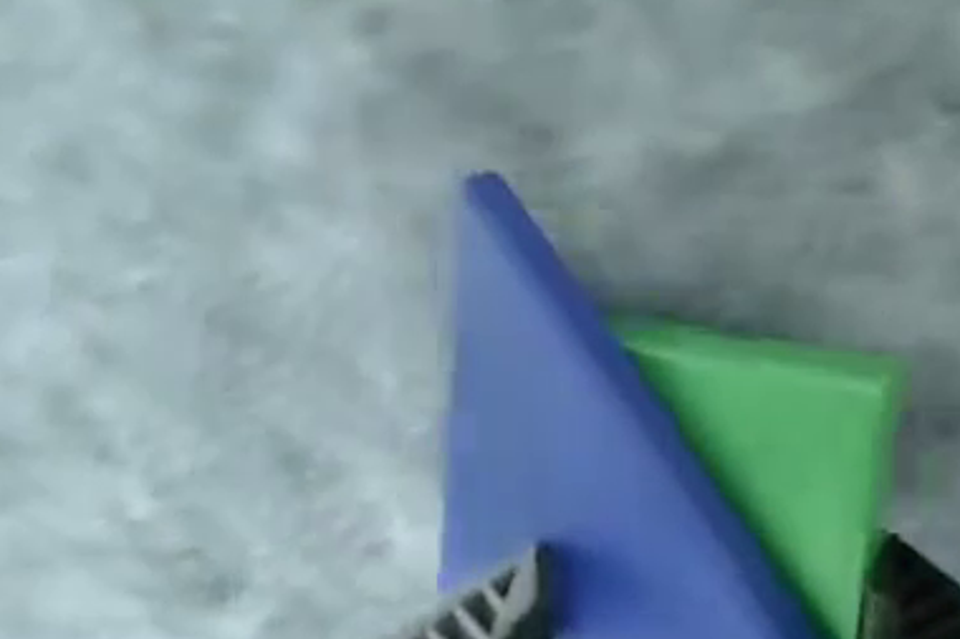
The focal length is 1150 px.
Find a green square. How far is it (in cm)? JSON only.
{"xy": [789, 425], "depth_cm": 12.0}
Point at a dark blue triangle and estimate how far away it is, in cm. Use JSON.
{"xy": [569, 460], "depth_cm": 12.7}
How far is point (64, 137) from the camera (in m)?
0.140
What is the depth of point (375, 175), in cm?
13.7
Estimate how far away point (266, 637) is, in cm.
15.2
